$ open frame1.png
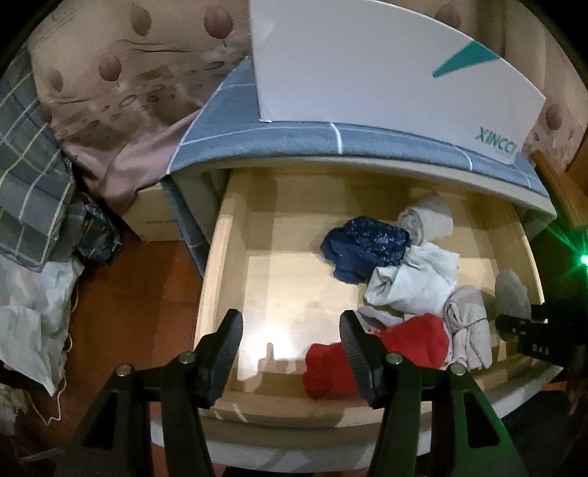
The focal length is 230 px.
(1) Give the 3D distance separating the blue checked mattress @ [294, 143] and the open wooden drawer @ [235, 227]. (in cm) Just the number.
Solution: 10.3
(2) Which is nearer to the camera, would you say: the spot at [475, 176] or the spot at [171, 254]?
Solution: spot at [475, 176]
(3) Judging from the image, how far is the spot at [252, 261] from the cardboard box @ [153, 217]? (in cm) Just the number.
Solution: 43.6
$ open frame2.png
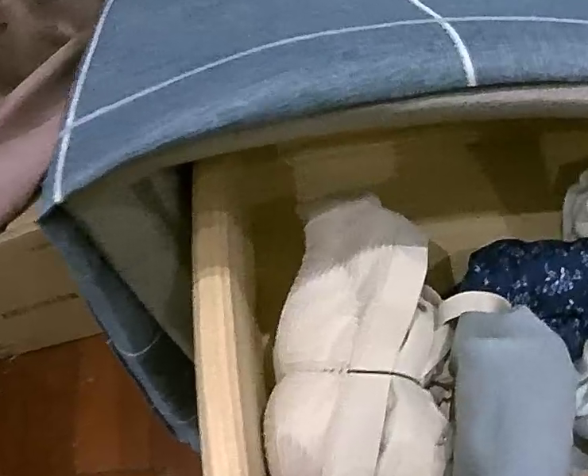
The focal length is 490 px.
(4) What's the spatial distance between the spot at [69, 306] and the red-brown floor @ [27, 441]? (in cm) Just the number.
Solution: 20.8
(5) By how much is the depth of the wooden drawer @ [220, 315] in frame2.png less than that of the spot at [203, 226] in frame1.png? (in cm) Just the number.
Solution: 4.4
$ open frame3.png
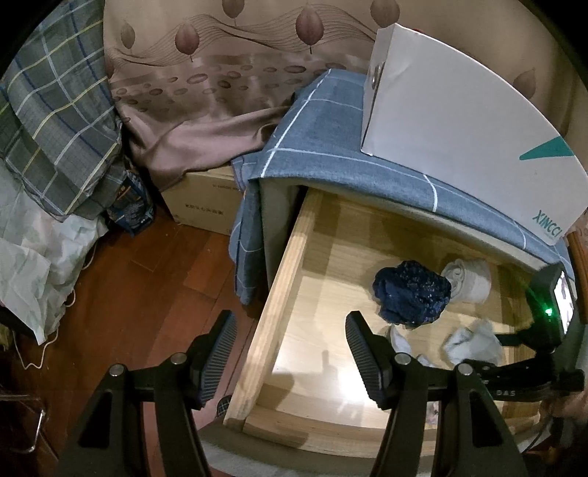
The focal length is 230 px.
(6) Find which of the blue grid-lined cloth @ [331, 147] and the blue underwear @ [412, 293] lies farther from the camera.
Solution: blue underwear
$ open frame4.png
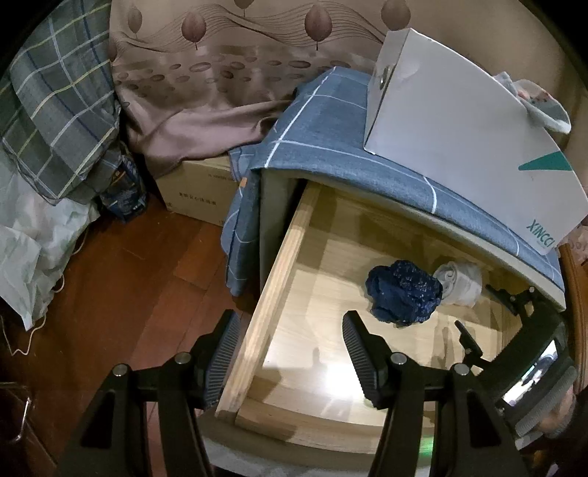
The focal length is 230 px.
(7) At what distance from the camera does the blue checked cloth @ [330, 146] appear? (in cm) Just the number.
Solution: 16.3
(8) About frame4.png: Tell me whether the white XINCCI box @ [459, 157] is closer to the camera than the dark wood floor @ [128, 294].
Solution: Yes
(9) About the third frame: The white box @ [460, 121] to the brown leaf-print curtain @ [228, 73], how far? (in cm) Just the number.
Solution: 48.1
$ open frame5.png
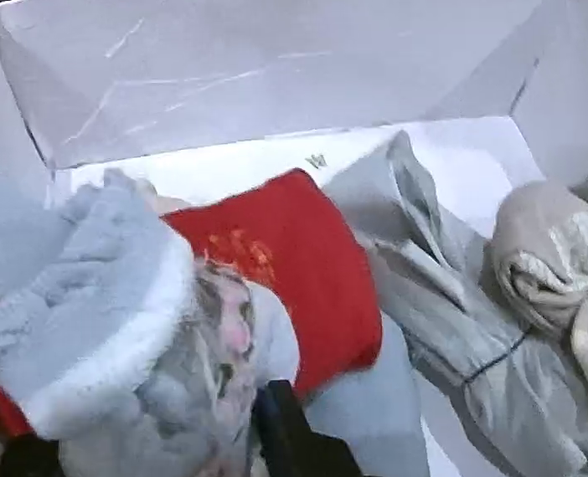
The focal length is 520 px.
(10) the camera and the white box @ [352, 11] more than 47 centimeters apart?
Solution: No
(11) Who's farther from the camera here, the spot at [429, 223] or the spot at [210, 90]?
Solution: spot at [210, 90]
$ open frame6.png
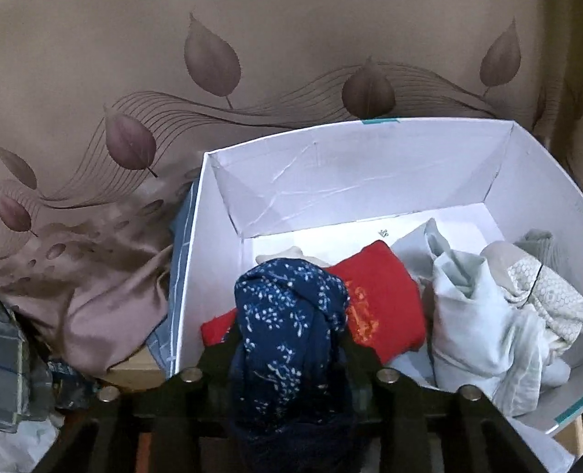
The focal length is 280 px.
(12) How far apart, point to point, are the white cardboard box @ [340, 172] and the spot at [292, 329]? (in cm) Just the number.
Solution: 17.9
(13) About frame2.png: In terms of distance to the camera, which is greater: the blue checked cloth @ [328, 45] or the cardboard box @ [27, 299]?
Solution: cardboard box
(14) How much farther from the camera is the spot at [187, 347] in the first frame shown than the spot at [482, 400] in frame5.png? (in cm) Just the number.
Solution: 31.8
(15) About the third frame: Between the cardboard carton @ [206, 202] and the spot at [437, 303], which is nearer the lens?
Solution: spot at [437, 303]
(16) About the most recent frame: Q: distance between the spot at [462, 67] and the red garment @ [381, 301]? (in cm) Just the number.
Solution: 24.8
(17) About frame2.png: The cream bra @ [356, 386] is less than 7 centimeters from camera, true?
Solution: No
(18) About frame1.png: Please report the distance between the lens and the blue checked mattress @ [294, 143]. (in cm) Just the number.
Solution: 14.4
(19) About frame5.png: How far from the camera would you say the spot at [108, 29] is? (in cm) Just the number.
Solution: 19.8
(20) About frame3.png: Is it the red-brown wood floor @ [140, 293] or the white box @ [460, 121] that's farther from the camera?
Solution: red-brown wood floor
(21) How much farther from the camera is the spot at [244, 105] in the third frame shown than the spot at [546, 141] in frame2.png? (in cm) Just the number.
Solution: 14.8
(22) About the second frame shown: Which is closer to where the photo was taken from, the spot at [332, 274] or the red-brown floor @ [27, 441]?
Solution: spot at [332, 274]
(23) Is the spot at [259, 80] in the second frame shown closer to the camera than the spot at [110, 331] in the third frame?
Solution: Yes
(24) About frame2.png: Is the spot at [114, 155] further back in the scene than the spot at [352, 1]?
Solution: No
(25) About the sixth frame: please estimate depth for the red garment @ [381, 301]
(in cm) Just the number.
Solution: 13.8
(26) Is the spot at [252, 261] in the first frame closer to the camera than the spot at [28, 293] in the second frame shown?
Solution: Yes
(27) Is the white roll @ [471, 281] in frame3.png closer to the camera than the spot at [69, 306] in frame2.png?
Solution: Yes
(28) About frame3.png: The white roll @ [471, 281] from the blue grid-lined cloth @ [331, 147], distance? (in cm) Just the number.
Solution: 23.1
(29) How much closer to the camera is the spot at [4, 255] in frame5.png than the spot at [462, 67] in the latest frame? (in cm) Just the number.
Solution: 12.1
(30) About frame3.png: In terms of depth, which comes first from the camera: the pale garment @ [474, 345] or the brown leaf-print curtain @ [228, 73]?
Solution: pale garment
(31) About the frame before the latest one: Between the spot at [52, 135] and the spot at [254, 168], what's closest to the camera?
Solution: spot at [52, 135]
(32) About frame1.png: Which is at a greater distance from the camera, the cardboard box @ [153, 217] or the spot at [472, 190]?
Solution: cardboard box @ [153, 217]
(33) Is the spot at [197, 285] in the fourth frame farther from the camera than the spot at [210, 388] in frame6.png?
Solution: Yes
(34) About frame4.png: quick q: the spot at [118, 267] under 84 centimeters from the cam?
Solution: Yes
